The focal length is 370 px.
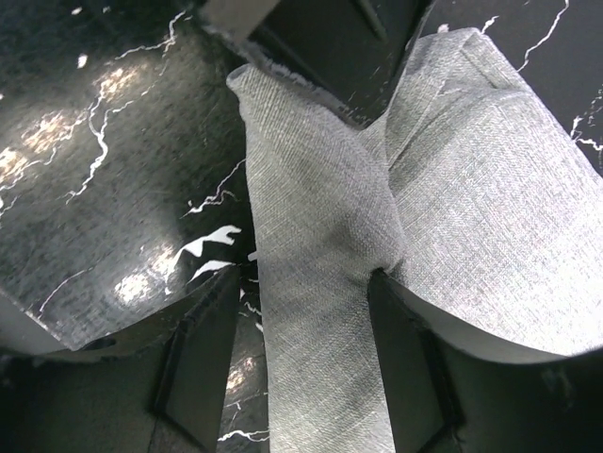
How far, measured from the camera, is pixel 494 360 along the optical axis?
0.198 feet

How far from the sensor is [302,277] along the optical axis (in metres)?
0.143

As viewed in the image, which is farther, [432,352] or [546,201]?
[546,201]

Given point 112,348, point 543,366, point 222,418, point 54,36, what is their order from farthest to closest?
point 222,418 → point 54,36 → point 112,348 → point 543,366

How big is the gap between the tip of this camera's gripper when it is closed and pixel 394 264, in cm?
3.7

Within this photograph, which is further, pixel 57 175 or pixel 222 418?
pixel 222 418

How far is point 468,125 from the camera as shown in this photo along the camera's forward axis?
0.154 m

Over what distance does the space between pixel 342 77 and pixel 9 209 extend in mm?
126

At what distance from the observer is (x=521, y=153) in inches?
6.38

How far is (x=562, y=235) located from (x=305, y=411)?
0.146 meters

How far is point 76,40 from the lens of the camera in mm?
123

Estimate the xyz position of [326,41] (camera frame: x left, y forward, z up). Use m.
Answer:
(-0.005, 0.081, 0.042)

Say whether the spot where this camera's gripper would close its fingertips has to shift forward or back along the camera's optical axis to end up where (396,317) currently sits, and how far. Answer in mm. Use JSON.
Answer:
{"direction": "back", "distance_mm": 44}

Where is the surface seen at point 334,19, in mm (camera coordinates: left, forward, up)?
(-6, 77, 44)

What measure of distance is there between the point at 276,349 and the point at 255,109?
94 mm

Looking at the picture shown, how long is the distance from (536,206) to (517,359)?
13.3cm

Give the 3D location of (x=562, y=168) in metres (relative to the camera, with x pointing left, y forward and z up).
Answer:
(-0.118, 0.168, 0.028)

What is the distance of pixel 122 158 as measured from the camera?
134 millimetres

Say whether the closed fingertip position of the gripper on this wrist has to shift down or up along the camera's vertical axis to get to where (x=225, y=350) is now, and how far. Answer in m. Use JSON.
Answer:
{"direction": "down", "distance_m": 0.022}

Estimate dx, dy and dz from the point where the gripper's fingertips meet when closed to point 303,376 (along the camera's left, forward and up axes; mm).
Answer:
(-1, 3, -41)

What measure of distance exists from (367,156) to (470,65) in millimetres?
62

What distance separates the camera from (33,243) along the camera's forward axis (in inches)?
5.36

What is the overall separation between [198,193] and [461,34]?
119mm

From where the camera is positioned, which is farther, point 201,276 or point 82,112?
point 201,276

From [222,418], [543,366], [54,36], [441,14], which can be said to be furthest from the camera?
[222,418]

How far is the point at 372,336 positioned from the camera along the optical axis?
14.9 cm

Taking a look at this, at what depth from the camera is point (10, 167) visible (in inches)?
5.06
